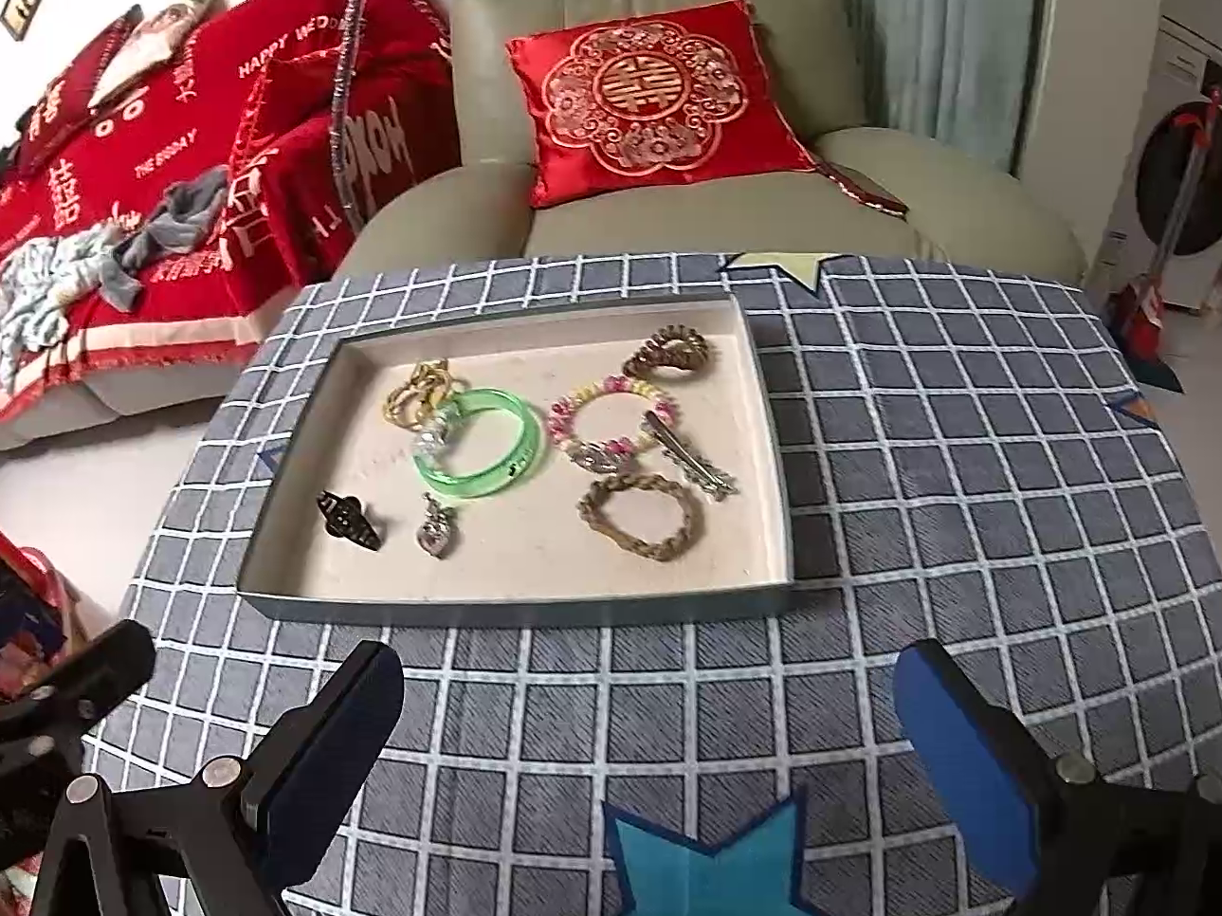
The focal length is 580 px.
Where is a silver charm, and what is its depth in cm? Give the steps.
Location: (701, 472)
Edge pixels: (643, 425), (731, 494)
Size in pixels = sqrt((731 - 643)**2 + (494 - 425)**2) = 112 px
Real size ~ 6.2 cm
Distance = focal length * real size / size in pixels = 580 * 6.2 / 112 = 32.1 cm
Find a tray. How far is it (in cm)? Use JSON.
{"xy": [527, 562], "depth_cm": 29.5}
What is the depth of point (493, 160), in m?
0.95
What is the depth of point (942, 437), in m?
0.32
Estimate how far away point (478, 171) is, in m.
0.82
